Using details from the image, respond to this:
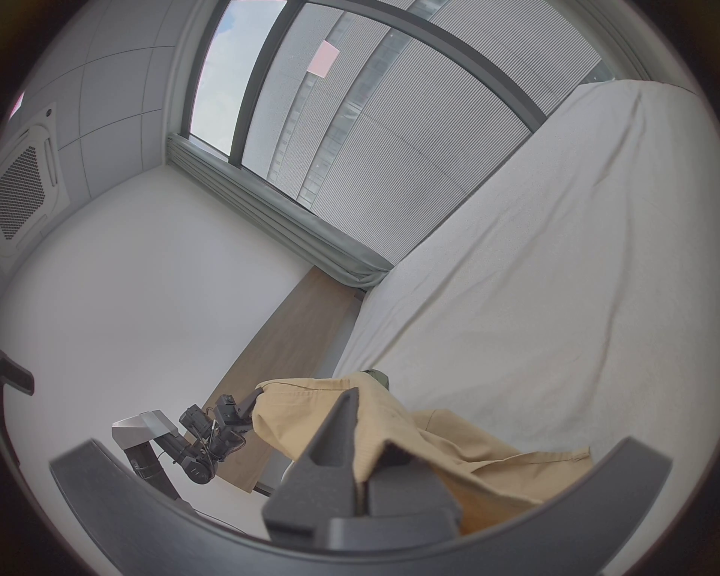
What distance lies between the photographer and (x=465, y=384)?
1.081 feet

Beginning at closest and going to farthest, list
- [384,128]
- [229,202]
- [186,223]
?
[384,128], [186,223], [229,202]

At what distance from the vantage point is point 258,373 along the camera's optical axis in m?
0.893

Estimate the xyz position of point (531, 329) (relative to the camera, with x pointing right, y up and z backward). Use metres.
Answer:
(0.304, -0.072, -0.268)

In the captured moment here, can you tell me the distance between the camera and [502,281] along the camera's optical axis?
398 millimetres

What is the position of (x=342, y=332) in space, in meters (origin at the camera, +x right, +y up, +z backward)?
(-0.111, -0.294, -1.278)

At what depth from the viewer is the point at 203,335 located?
0.881m

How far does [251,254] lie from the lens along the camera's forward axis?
1320 mm

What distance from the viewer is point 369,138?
3.231 ft

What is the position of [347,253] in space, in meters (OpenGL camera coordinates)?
(-0.088, 0.248, -1.365)

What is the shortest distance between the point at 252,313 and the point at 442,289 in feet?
3.483

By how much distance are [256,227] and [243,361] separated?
43.17 inches

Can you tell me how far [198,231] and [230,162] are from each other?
0.665 metres

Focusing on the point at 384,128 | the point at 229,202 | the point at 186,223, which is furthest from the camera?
the point at 229,202

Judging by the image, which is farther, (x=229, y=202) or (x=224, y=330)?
(x=229, y=202)

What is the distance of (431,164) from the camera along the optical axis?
0.974 metres

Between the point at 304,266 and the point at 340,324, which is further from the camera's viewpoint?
the point at 304,266

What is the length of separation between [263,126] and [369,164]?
34.26 inches

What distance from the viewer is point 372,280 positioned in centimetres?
141.4

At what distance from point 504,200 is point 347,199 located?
0.970 m

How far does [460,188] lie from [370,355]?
1056 millimetres

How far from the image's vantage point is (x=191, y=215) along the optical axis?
47.96 inches
